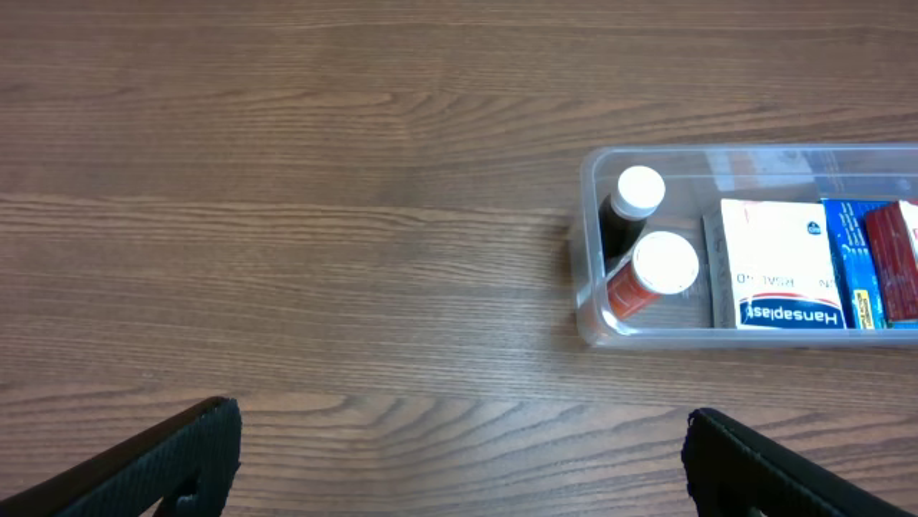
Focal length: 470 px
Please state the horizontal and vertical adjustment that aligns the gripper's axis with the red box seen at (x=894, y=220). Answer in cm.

right 31.7, down 5.1

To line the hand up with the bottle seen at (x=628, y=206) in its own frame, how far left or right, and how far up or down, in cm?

right 10.4, down 2.5

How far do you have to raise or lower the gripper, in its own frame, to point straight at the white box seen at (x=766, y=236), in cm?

down 6.8

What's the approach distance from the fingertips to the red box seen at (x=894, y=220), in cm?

24.6

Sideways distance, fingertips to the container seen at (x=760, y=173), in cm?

right 22.2

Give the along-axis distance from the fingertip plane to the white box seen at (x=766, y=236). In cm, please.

25.8

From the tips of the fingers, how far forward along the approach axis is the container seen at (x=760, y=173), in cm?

26.5

